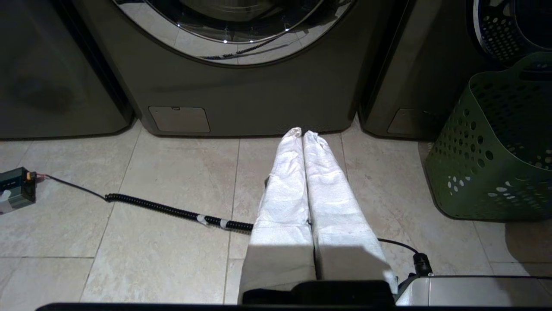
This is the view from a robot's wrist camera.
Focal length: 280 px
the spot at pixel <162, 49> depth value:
630 mm
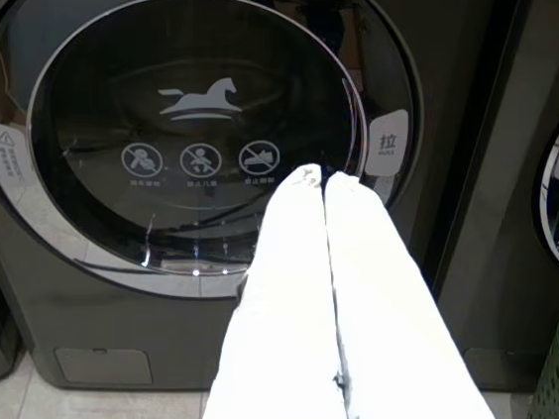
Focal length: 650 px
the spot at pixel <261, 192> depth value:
867 mm
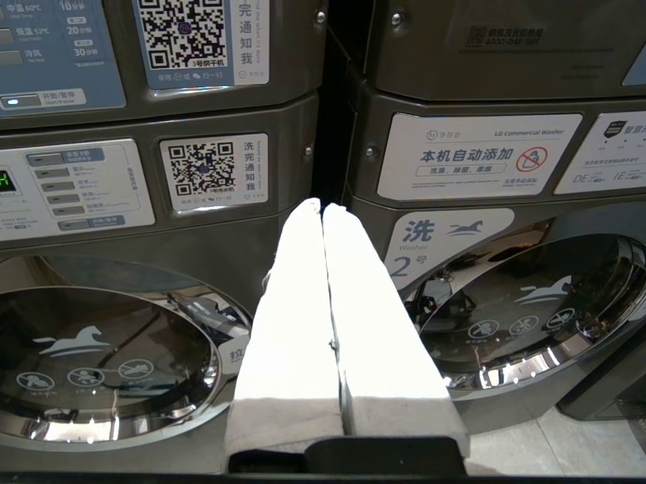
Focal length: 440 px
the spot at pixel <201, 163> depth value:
413 mm
